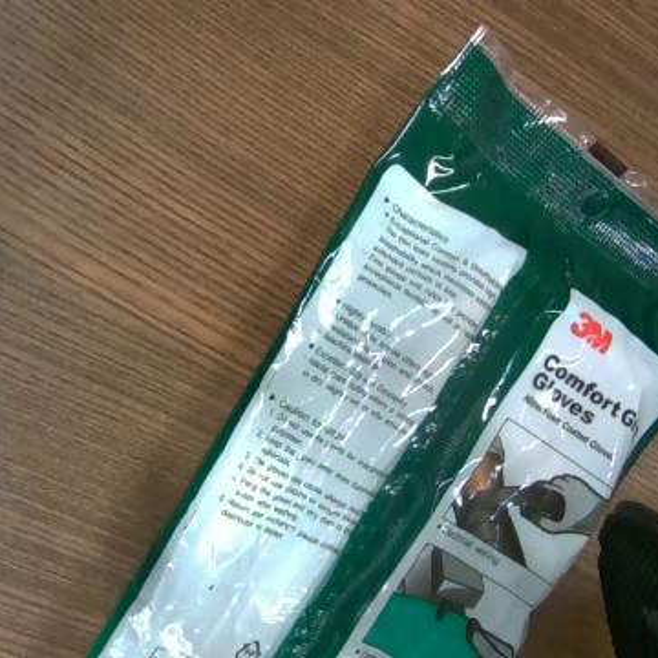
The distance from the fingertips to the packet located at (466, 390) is 0.107m.
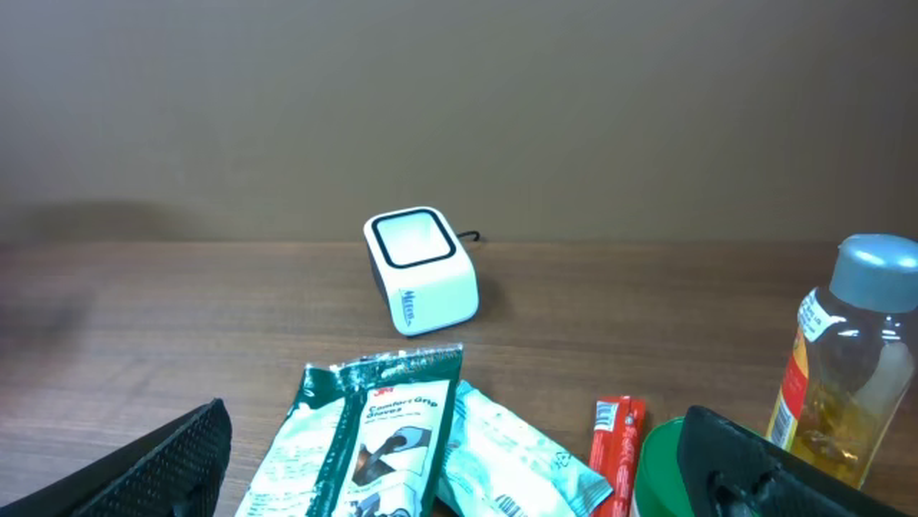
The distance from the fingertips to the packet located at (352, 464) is 0.220m.
